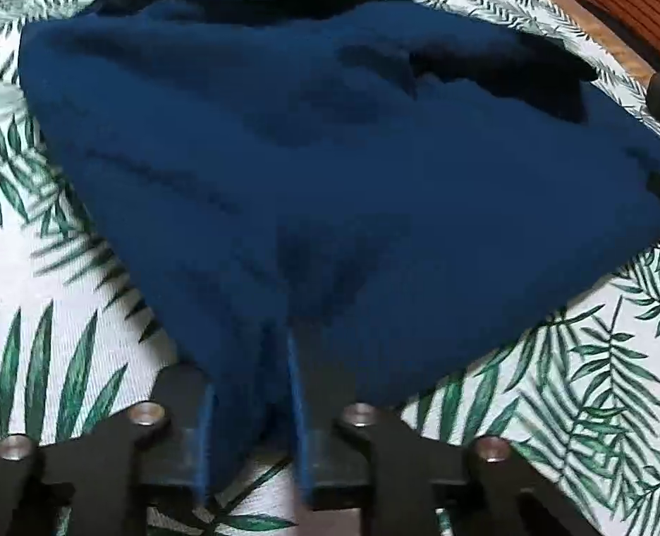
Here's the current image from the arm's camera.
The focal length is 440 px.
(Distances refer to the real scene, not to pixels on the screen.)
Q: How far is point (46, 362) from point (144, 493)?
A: approx. 7.6 centimeters
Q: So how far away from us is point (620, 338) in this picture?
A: approx. 19.6 centimeters
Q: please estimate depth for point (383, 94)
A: approx. 20.8 centimeters
